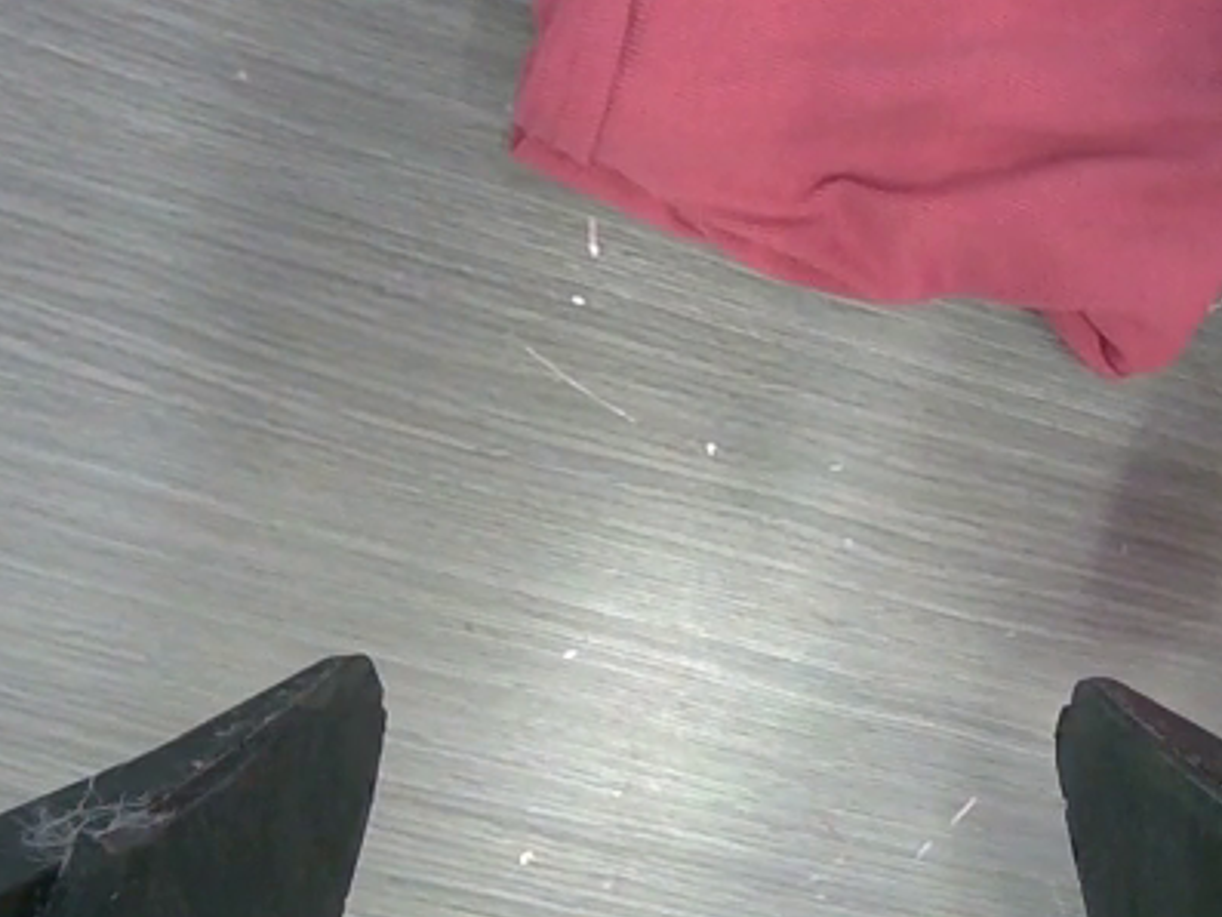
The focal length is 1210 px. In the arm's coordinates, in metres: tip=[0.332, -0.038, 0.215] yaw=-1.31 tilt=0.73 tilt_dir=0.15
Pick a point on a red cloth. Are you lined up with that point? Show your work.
Red cloth: pixel (903, 53)
Where the gripper would land if lowered vertically: (658, 500)
Gap right in the picture ≈ 0.059 m
Gap up in the picture ≈ 0.117 m
Picture right, in the arm's axes = (cos(yaw), sin(yaw)) = (cos(-1.31), sin(-1.31)) = (0.258, -0.966)
Picture up, in the arm's axes = (-sin(yaw), cos(yaw)) = (0.966, 0.258)
Move = gap right · picture right + gap up · picture up = 0.059 · (0.258, -0.966) + 0.117 · (0.966, 0.258) = (0.128, -0.027) m
Goal = tip + move = (0.332, -0.038) + (0.128, -0.027) = (0.460, -0.065) m
Distance to move = √(0.128² + (-0.027)²) = 0.131 m
Lined up (within 0.02 m)? 0.131 ≥ 0.02, so no
